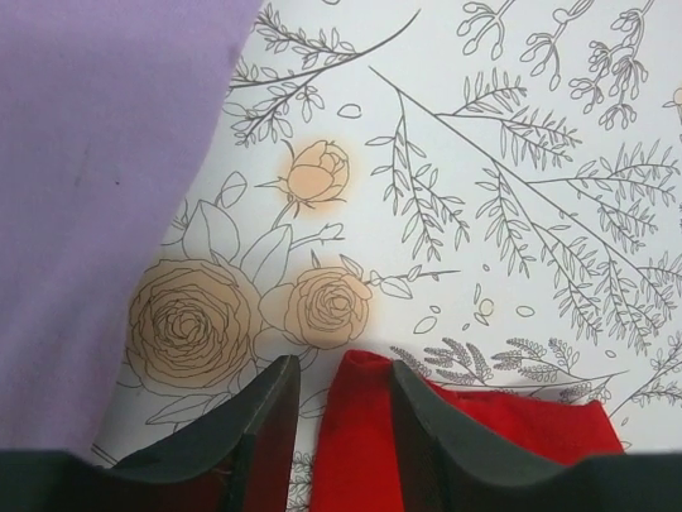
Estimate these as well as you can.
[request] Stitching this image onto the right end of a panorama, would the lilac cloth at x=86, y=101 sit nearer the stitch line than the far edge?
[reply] Yes
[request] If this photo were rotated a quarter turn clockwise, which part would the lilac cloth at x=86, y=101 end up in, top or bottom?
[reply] Top
